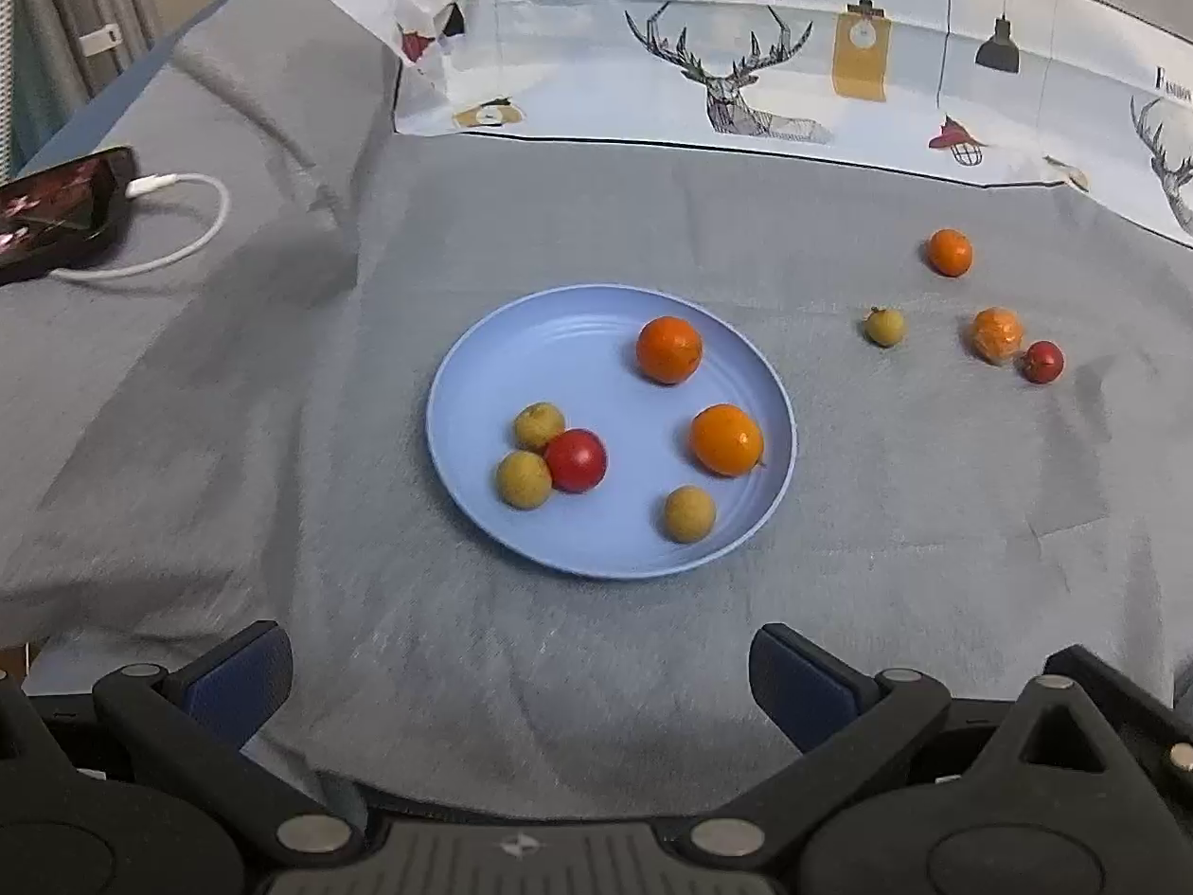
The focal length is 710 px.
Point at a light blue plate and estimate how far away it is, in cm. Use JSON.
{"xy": [471, 384], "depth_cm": 39.5}
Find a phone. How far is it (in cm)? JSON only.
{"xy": [16, 223], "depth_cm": 25.5}
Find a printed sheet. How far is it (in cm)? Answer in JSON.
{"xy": [736, 62], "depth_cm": 62.3}
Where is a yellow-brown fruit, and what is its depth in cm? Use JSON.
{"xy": [884, 326], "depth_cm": 42.0}
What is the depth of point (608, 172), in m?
0.55
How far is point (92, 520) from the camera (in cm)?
22.6
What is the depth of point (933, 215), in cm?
51.3
